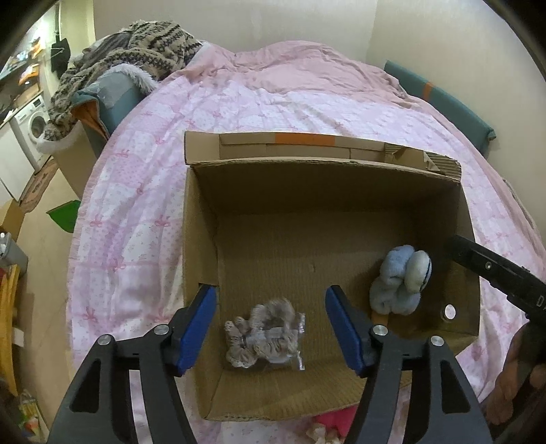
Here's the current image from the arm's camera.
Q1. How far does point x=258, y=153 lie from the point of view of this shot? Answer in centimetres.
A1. 30.5 cm

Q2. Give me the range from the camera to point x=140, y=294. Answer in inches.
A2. 8.5 in

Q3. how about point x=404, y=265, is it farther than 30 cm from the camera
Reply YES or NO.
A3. NO

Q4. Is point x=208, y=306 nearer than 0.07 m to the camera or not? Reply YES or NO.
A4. NO

